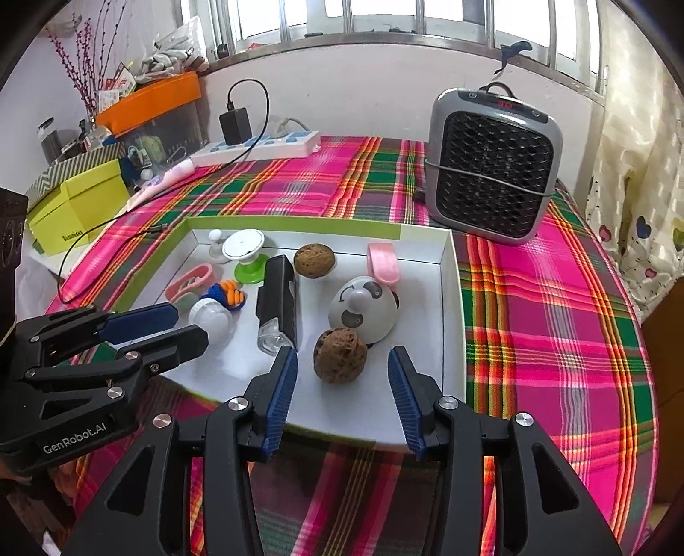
Does the walnut at (340, 354) surpass 2.4 inches in width?
Answer:
No
Please compare the grey heater and the walnut at (340, 354) and say which is nearer to the camera.
Answer:
The nearer one is the walnut.
